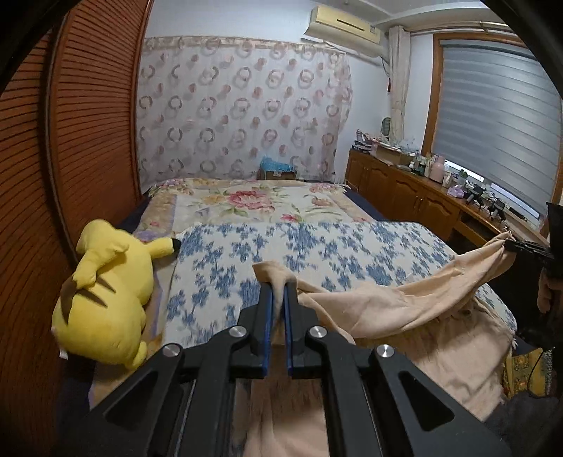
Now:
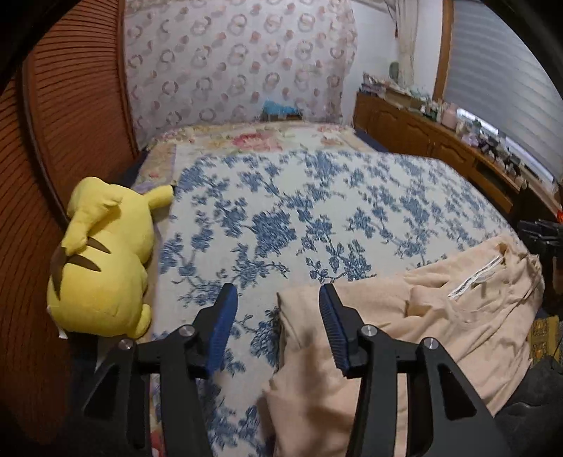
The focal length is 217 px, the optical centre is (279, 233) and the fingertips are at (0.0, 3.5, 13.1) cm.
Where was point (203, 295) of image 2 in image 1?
[200, 339]
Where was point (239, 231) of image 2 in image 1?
[229, 294]
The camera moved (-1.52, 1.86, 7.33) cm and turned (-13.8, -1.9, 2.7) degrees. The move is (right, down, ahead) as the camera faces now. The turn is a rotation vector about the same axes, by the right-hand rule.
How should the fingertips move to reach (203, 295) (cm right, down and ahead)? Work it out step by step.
In image 1: (200, 339)
Lens distortion: too large to triangulate
Depth ≈ 17.4 cm
Right of the camera ≈ -6.6 cm
Down from the camera ≈ 5.3 cm
From the fingertips = (right, down, depth) - fingertips = (-6.6, 5.3, 17.4) - (0.0, 3.5, 13.1) = (-6.6, 1.8, 4.3) cm
If I closed now, would that point be between the fingertips? no
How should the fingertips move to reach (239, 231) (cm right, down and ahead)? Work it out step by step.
In image 1: (229, 294)
Lens distortion: too large to triangulate
Depth ≈ 23.2 cm
Right of the camera = (x - centre x) × depth / focal length = (239 - 279) × 23.2 / 217 = -4.3 cm
Down from the camera = (y - centre y) × depth / focal length = (231 - 233) × 23.2 / 217 = -0.2 cm
From the fingertips = (right, down, depth) - fingertips = (-4.3, -0.2, 23.2) - (0.0, 3.5, 13.1) = (-4.3, -3.7, 10.1) cm
If I closed now, would that point be between the fingertips? no
